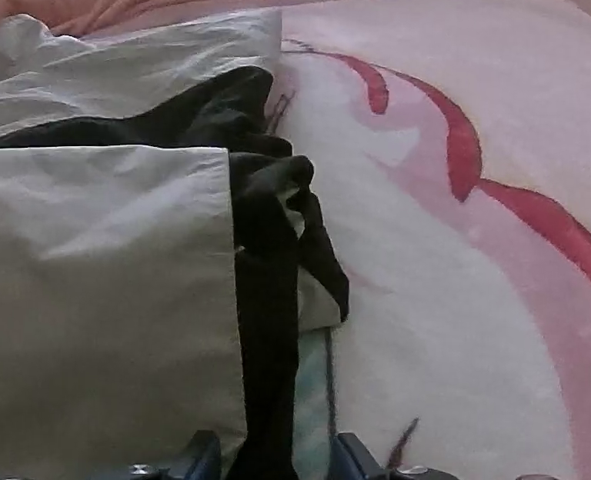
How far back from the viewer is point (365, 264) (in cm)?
22.3

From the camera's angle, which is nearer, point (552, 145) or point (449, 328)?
point (449, 328)

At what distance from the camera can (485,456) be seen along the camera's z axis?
143mm

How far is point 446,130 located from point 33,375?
265 mm

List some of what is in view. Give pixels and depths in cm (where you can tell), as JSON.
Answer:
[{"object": "black strip", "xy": [272, 413]}, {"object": "blanket", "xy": [579, 259], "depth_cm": 21.7}]

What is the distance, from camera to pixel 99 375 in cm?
14.6

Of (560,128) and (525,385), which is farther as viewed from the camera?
(560,128)

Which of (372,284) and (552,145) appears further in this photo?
(552,145)

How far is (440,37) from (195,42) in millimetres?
223

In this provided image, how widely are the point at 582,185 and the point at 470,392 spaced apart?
16.3 cm

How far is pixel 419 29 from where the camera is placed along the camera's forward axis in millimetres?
504

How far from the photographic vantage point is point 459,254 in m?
0.226

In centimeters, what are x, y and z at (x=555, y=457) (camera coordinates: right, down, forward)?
(7.4, 5.8, 14.1)

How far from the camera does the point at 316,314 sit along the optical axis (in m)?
0.192

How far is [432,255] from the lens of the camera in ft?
0.742

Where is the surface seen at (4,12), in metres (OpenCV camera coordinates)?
(-0.400, -0.334, 0.696)

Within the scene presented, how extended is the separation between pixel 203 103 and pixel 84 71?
0.401ft

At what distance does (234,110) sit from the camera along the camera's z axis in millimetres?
296
